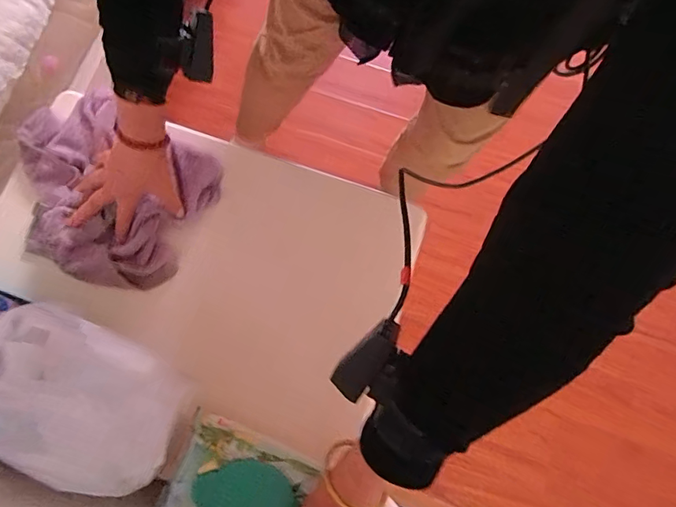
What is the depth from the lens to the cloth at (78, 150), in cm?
56.9
